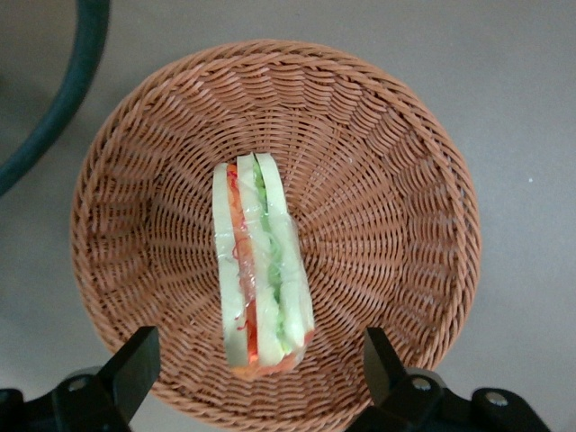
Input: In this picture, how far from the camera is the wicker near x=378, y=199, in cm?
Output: 27.9
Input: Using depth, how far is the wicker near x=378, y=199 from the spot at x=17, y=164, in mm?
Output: 311
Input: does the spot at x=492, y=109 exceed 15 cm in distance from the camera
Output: yes
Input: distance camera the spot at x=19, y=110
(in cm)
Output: 29.5
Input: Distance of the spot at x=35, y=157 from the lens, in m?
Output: 0.301
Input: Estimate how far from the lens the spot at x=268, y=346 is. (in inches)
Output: 7.3
